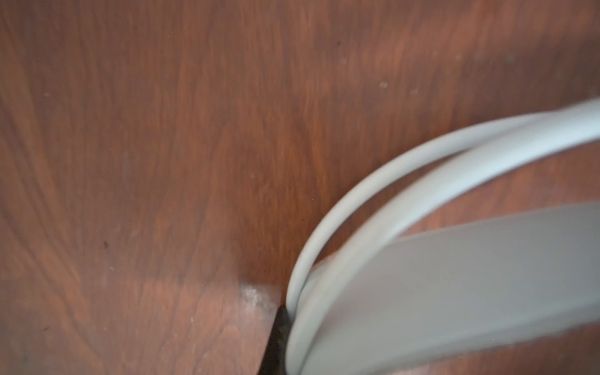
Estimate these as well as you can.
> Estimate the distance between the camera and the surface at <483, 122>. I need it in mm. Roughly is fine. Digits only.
74
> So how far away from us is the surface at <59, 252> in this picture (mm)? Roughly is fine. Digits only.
96
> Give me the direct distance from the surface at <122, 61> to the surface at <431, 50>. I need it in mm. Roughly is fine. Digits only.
106
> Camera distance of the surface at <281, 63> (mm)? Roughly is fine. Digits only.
72
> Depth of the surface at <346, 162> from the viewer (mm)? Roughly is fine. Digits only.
79
